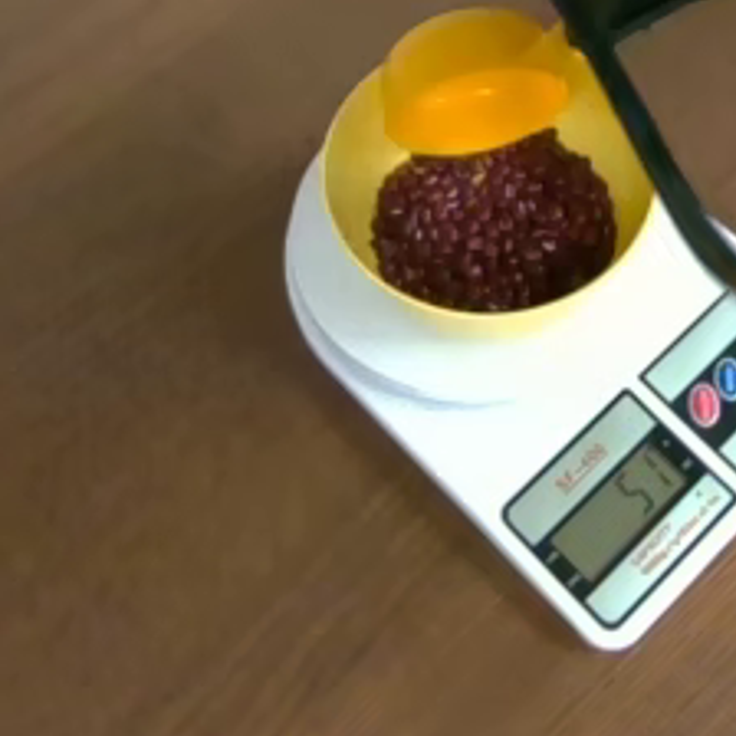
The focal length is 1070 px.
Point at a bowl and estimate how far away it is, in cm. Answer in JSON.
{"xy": [359, 156], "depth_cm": 40.5}
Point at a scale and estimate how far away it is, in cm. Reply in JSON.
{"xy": [616, 428], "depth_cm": 39.1}
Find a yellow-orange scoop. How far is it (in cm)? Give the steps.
Pixel: (478, 67)
Edges: (382, 82), (566, 82)
Apparent size = 566 - 382 = 184 px
True size ≈ 6.3 cm
Depth = focal length * true size / apparent size = 1070 * 6.3 / 184 = 36.6 cm
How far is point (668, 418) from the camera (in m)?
0.39
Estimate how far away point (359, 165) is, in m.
0.41
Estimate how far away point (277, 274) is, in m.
0.46
